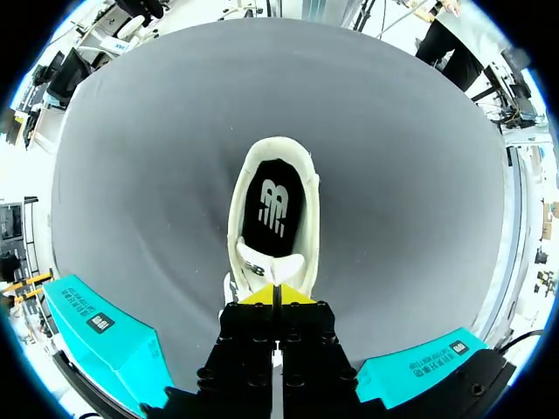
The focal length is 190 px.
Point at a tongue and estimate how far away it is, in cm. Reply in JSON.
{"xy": [263, 270], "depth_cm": 12.2}
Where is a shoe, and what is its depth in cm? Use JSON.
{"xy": [274, 211], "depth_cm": 19.5}
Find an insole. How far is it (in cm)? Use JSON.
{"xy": [274, 194], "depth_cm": 19.3}
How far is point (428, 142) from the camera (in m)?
0.224
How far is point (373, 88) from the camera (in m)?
0.221
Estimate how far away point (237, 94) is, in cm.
22.5
